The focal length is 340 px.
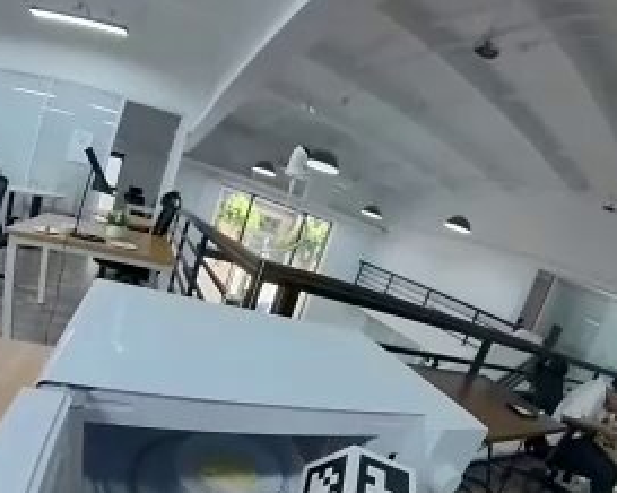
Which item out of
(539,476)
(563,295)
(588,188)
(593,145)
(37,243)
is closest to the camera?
(37,243)

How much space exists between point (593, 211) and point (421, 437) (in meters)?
6.11

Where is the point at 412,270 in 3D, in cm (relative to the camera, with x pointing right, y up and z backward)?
(184.5, -38.3, -595.6)

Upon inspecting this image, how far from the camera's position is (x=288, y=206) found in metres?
5.72

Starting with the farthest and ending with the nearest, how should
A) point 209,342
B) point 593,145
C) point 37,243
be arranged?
point 593,145 > point 37,243 > point 209,342

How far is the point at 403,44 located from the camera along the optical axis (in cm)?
339.8

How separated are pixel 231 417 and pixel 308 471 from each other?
0.321 ft

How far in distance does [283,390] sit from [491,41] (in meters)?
2.78

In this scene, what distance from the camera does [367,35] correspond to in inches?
135.23

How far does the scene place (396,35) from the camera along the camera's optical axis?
330.7 cm

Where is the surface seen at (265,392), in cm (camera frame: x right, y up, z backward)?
(-3.5, -11.9, -26.0)

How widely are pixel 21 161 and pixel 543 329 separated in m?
8.29

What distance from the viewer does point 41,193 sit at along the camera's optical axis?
3.76 m

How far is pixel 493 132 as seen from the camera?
14.185ft

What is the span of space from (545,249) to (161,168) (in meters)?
6.08

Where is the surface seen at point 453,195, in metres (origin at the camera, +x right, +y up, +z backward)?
(2.630, 0.997, -6.144)

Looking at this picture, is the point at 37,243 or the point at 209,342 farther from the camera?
the point at 37,243

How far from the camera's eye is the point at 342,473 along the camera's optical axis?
0.748 ft

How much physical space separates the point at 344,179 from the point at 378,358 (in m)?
5.84

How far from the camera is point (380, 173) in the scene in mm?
6240

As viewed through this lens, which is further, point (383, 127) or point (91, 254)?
point (383, 127)

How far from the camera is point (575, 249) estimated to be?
4.68 metres

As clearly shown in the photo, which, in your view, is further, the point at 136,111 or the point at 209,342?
the point at 136,111
